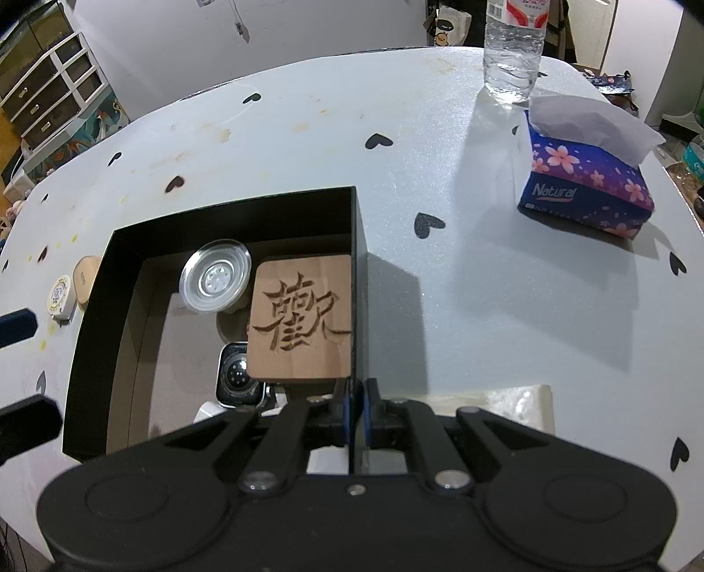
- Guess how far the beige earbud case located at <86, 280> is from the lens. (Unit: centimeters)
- about 22.8 cm
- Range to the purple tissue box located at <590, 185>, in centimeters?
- about 18.7 cm
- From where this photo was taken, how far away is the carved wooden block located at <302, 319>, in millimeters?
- about 186 mm
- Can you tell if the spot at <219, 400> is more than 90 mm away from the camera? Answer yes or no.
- yes
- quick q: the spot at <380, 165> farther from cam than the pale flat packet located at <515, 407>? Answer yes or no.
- yes
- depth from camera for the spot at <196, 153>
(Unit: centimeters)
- about 33.8 cm
